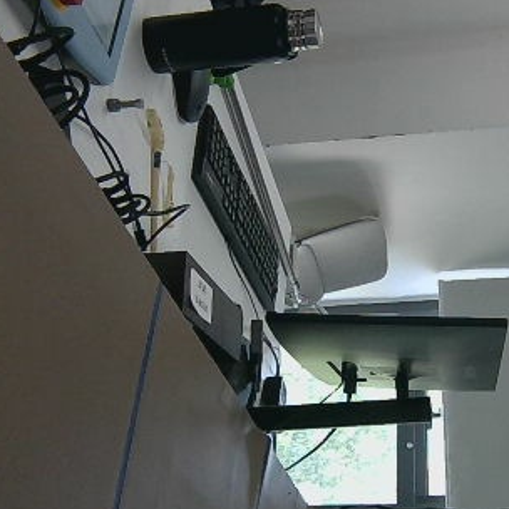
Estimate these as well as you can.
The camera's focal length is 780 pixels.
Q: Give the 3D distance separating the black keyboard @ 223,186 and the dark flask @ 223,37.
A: roughly 29.9 cm
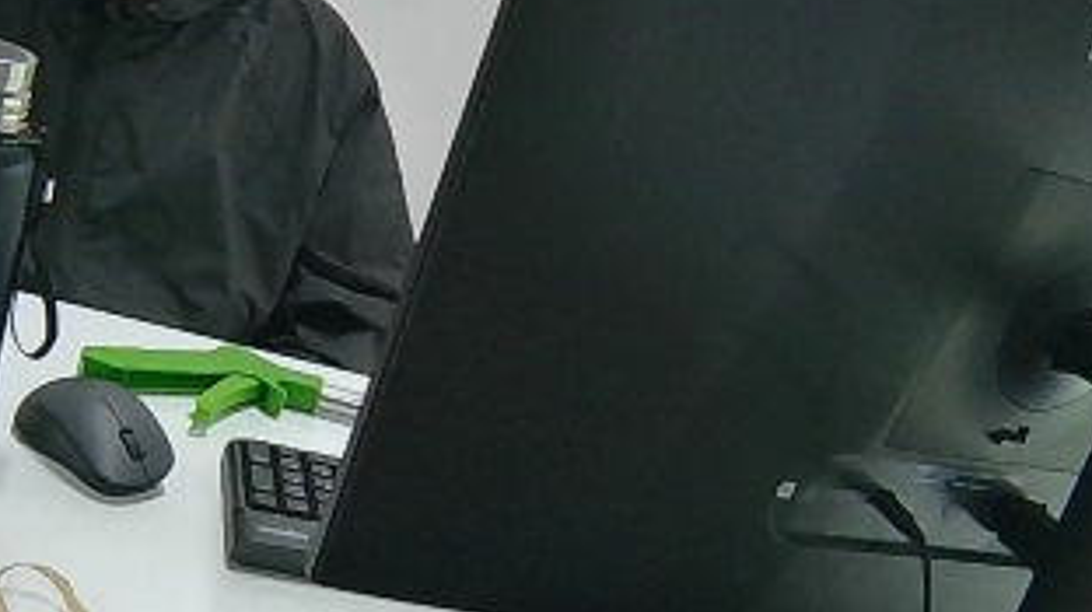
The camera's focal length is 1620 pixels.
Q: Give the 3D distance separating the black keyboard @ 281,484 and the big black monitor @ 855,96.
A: roughly 47.7 cm
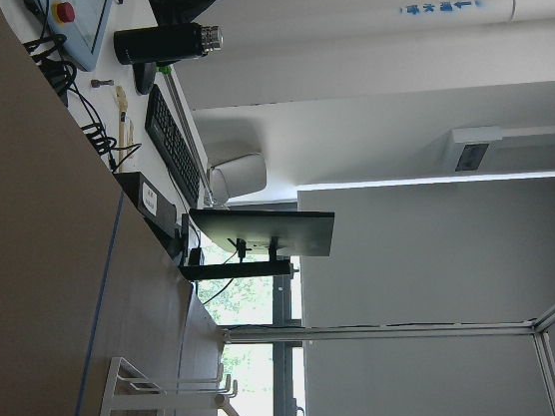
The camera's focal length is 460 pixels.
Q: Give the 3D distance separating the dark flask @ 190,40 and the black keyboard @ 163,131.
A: roughly 30.6 cm
